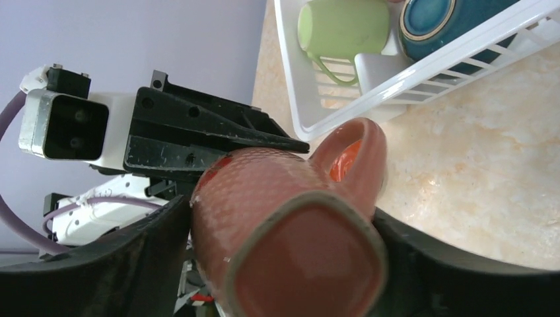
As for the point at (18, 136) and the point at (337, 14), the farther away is the point at (18, 136).
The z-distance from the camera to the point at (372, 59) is 337 mm.
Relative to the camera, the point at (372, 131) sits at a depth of 132 mm.
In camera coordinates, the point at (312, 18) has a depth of 349 mm.
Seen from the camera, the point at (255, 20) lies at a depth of 797 mm.
